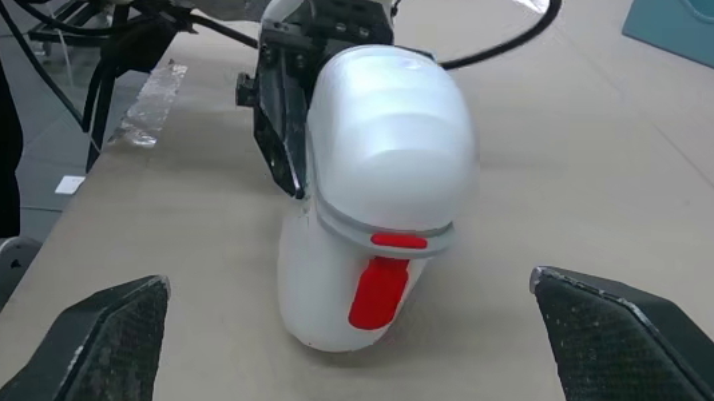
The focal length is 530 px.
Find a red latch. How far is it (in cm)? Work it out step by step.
Location: (383, 292)
Edge pixels: (358, 287), (401, 299)
Apparent size = √((401 − 358)² + (299 − 287)²) = 45 px
Actual size ≈ 1.4 cm
Distance = focal length × actual size / apparent size = 530 × 1.4 / 45 = 16.5 cm
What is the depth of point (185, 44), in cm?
44.4
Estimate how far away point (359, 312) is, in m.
0.167
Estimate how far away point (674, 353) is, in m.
0.066
